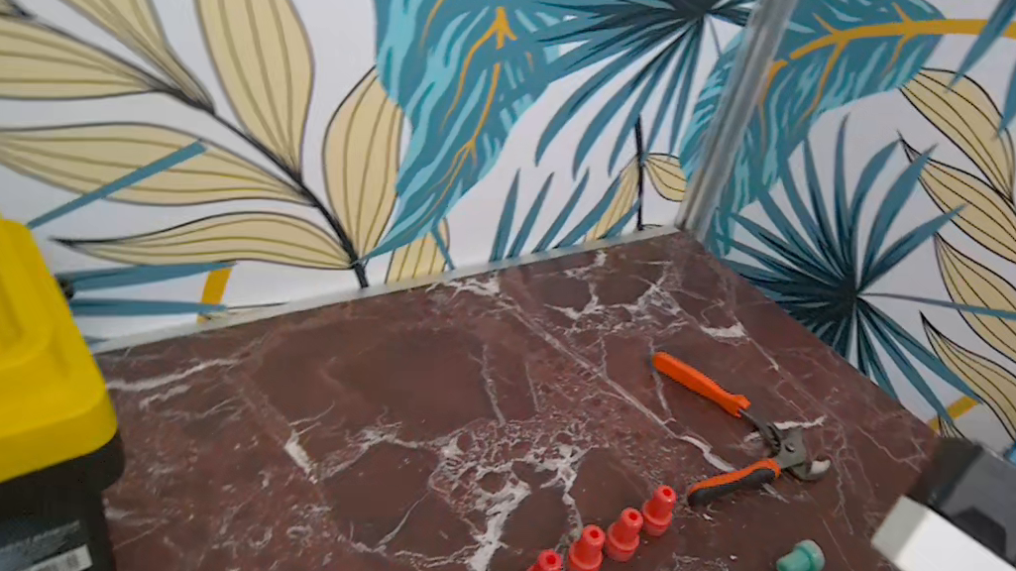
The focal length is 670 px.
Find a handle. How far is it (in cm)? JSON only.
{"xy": [670, 367], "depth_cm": 71.0}
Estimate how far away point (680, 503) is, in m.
0.596
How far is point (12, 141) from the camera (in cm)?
46.2
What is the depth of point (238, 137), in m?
0.557
